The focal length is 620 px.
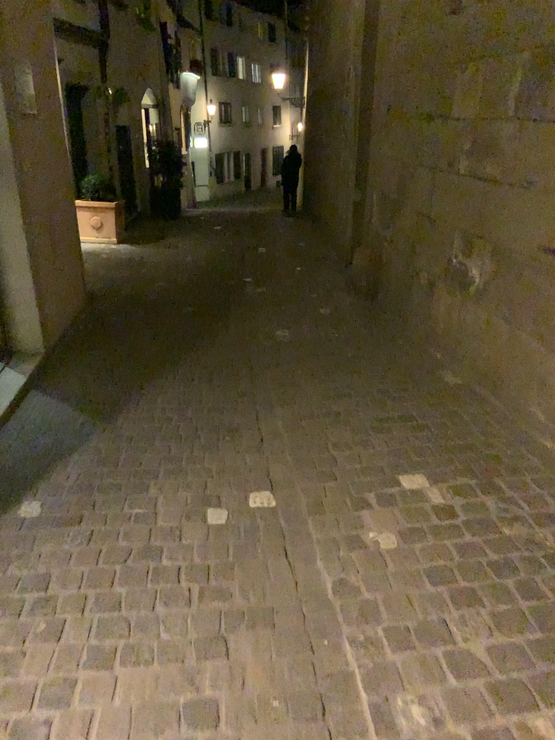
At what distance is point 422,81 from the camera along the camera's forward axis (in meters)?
4.07

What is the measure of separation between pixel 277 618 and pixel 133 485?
92 cm

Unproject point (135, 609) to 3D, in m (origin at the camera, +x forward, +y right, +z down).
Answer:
(1.85, -0.42, 0.75)

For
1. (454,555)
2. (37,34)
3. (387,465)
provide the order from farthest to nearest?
(37,34), (387,465), (454,555)

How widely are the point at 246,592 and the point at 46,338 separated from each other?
2.53 m

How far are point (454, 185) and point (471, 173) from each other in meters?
0.22

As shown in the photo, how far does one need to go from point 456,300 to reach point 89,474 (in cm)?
227

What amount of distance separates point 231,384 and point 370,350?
1026mm

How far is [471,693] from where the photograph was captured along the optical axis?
1.58m

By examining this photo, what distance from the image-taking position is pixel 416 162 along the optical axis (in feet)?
13.8

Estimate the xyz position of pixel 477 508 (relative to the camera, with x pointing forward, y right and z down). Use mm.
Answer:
(2332, 760, 556)

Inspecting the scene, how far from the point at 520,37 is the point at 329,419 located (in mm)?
2012

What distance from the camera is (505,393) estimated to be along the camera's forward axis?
311cm

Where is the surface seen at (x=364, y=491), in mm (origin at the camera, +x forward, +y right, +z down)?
(2486, 355, 523)

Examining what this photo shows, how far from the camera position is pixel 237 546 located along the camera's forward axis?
7.11ft

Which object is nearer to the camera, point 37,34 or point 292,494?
point 292,494

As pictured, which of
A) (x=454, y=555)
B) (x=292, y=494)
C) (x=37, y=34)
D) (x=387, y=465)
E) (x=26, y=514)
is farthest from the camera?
(x=37, y=34)

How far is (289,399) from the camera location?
336 cm

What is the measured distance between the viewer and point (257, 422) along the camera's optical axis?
3.10 m

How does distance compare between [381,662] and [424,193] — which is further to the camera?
[424,193]

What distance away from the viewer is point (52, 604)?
1864 mm

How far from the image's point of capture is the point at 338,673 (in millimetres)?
1662

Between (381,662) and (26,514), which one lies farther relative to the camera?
(26,514)
